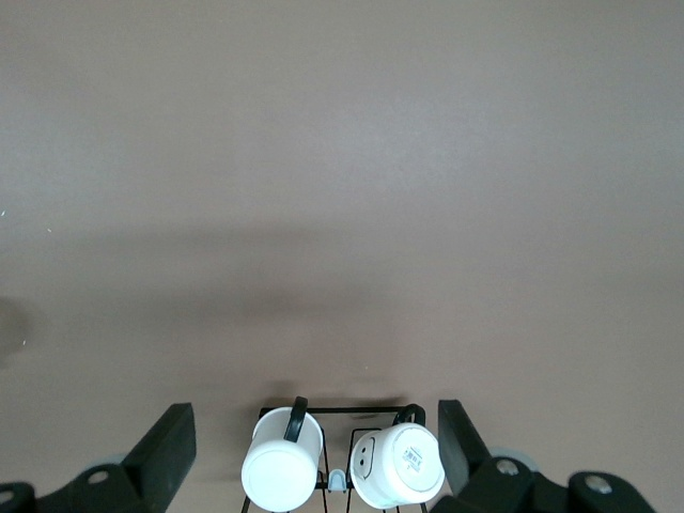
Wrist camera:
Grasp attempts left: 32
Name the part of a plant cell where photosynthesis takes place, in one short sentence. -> Photosynthesis takes place in the chloroplasts.
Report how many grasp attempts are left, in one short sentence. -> There are 32 grasp attempts left.
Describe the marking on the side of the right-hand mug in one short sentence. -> It has a simple black line drawing that looks like a smiling face.
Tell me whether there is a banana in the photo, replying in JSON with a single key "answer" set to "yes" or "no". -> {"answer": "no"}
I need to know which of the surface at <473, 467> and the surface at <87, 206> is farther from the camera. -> My answer is the surface at <87, 206>.
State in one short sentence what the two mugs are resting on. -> The two mugs are resting on a black wire rack.
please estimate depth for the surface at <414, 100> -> I'd say 53.7 cm.
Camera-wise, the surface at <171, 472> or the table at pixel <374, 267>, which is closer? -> The surface at <171, 472> is closer to the camera.
